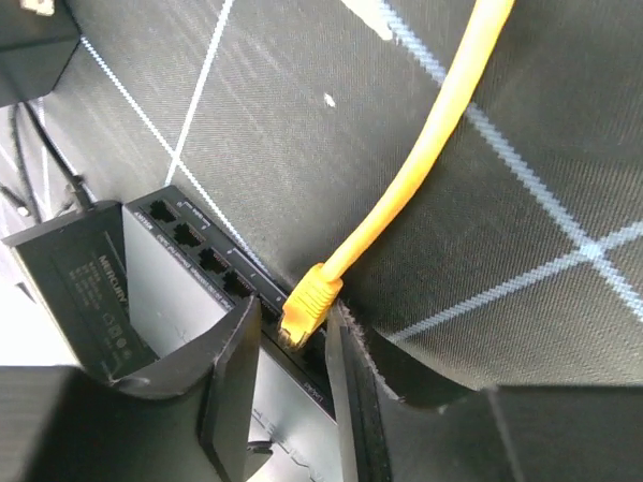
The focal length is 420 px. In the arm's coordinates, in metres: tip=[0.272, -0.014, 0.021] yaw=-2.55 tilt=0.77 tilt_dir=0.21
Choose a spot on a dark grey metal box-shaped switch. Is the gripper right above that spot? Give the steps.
Dark grey metal box-shaped switch: pixel (14, 50)
Spot straight below the gripper: (293, 307)
Error right in the image ≈ -0.131 m
Error up in the image ≈ 0.072 m
Image right, in the arm's axes = (cos(yaw), sin(yaw)) = (cos(-2.55), sin(-2.55)) = (-0.830, -0.558)
Image up, in the arm's axes = (-sin(yaw), cos(yaw)) = (0.558, -0.830)
Move = error right * image right + error up * image up = -0.131 * (-0.830, -0.558) + 0.072 * (0.558, -0.830) = (0.149, 0.013) m
New position = tip + move = (0.272, -0.014) + (0.149, 0.013) = (0.421, -0.001) m
Distance to move = sqrt(0.149^2 + 0.013^2) = 0.150 m
Lined up (within 0.02 m)? 0.150 >= 0.02, so no
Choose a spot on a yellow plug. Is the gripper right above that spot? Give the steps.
Yellow plug: pixel (307, 305)
Spot straight below the gripper: (293, 307)
Error right in the image ≈ 0.008 m
Error up in the image ≈ 0.008 m
Image right, in the arm's axes = (cos(yaw), sin(yaw)) = (cos(-2.55), sin(-2.55)) = (-0.830, -0.558)
Image up, in the arm's axes = (-sin(yaw), cos(yaw)) = (0.558, -0.830)
Move = error right * image right + error up * image up = 0.008 * (-0.830, -0.558) + 0.008 * (0.558, -0.830) = (-0.002, -0.011) m
New position = tip + move = (0.272, -0.014) + (-0.002, -0.011) = (0.270, -0.025) m
Distance to move = sqrt((-0.002)^2 + (-0.011)^2) = 0.011 m
Lined up (within 0.02 m)? 0.011 < 0.02, so yes
